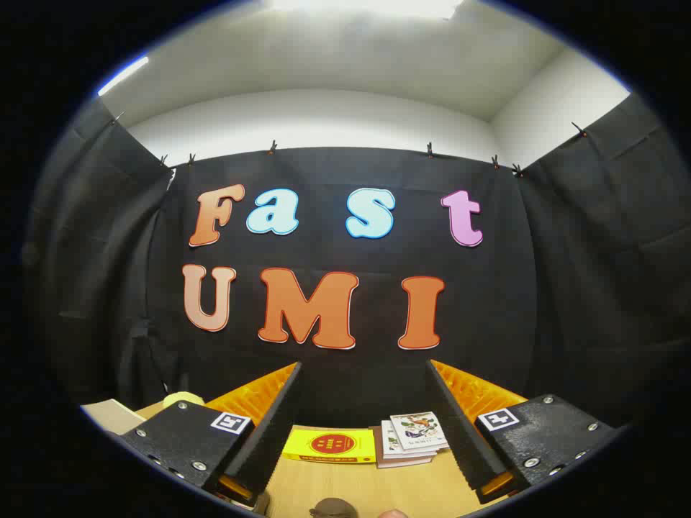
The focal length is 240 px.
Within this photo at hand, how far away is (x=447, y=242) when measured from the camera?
34.26 inches

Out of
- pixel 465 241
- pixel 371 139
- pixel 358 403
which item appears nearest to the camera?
pixel 358 403

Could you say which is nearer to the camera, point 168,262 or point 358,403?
point 358,403

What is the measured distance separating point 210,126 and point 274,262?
1.607 meters

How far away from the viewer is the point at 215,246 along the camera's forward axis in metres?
0.919

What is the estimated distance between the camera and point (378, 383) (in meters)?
0.714

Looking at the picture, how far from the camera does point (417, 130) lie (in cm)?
143.0

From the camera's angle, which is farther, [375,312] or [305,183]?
[305,183]

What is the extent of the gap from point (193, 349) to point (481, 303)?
47.66 inches

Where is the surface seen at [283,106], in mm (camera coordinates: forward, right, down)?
(1464, -523, -1403)

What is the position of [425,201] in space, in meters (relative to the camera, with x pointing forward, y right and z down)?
(0.930, 0.334, -0.281)

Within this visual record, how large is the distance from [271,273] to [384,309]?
1.436 ft

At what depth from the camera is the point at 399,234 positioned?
0.887m

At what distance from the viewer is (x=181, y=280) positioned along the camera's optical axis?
34.95 inches

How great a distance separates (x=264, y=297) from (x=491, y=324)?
2.891 feet

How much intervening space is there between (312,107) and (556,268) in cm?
197.8

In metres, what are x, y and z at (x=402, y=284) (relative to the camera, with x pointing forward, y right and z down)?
(0.824, 0.202, 0.105)

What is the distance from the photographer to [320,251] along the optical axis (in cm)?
87.7

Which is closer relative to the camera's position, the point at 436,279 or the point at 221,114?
the point at 436,279

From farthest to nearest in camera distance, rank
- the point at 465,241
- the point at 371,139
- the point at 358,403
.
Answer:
the point at 371,139, the point at 465,241, the point at 358,403

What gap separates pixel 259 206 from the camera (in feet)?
3.141

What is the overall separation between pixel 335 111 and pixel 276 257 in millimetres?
1408

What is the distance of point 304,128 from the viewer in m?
1.385
